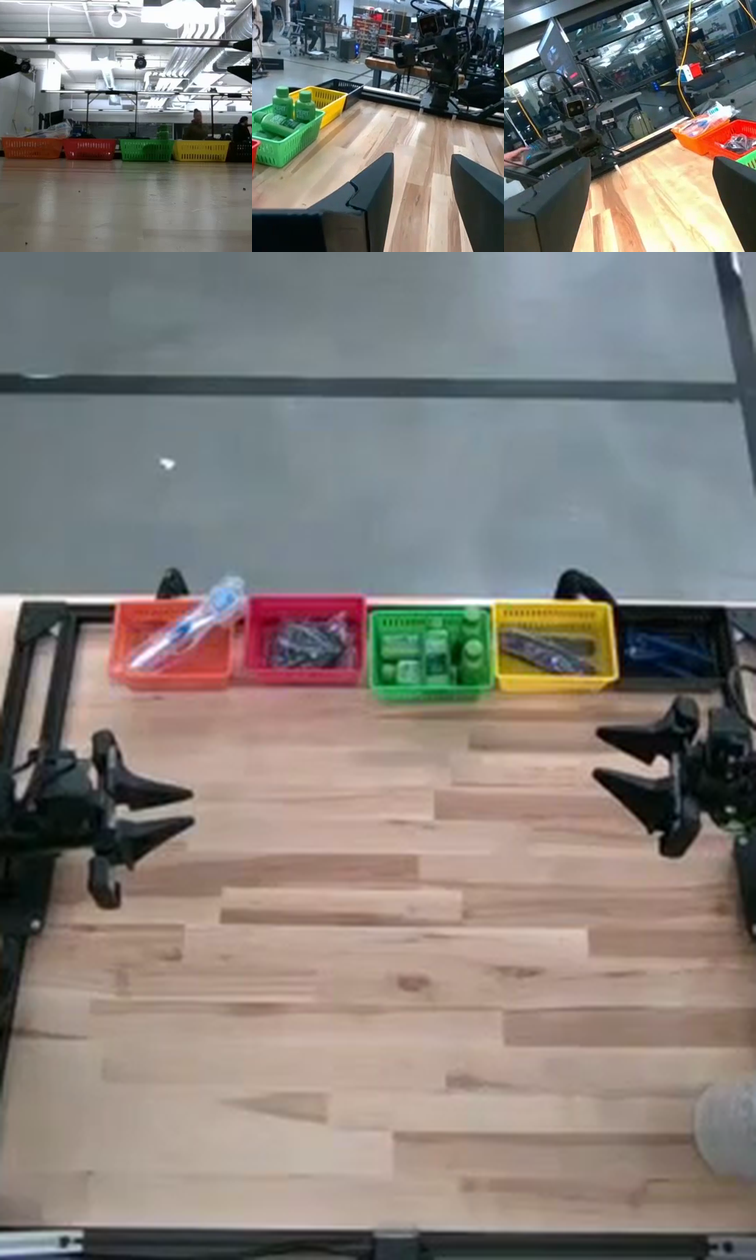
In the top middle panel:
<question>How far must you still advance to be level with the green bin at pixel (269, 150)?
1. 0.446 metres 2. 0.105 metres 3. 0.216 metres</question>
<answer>3.</answer>
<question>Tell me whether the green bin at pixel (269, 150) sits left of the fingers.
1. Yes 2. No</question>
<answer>1.</answer>
